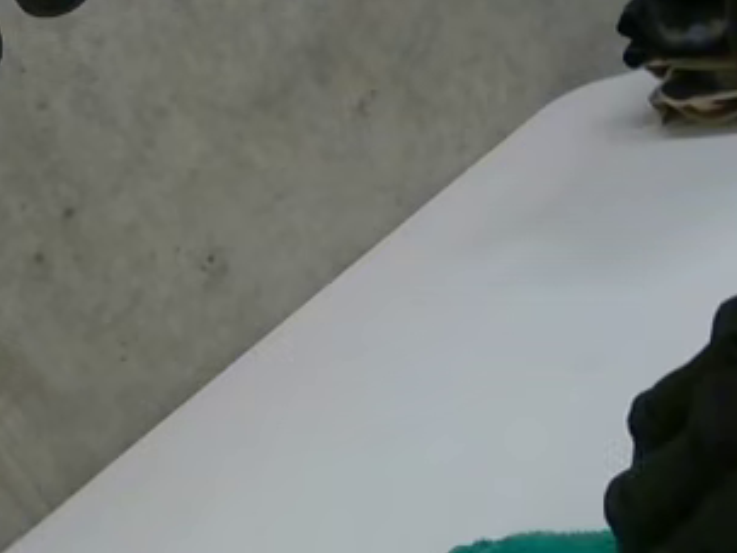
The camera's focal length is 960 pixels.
I'm wondering how far the spot at (284, 221) is from the spot at (347, 440). In millimeters, please.
Roughly 300 millimeters in a straight line.

Range to the spot at (132, 447) in millimeters?
I'd say 698 millimeters.

Order the spot at (284, 221) and the spot at (682, 401) by distance to the camera: which is closest?
Closer: the spot at (682, 401)

Distance of the spot at (345, 27) from the lens in millimeters?
Roughly 831 millimeters from the viewpoint.

Please compute the straight-line distance between the spot at (132, 447) and the spot at (163, 134). In millimeters, please.
~238 millimeters

The spot at (347, 440): less than 400 millimeters from camera? (Y/N)
N

So how far away from us is the spot at (498, 374) in this picture in millimeters?
About 509 millimeters from the camera.

How far off is the spot at (163, 134) from whoever took this picture in millimeters?
I'd say 728 millimeters.

